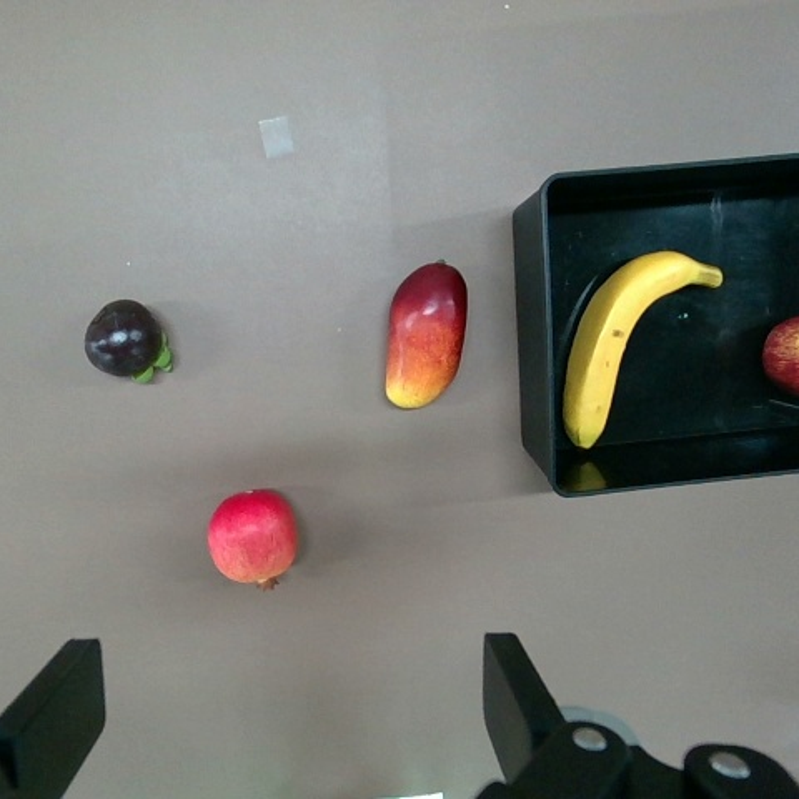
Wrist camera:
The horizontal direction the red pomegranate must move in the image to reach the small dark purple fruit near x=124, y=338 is left.
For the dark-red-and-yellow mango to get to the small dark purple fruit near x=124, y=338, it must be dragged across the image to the left.
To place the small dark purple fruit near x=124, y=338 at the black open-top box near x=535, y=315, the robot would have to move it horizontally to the right in the image.
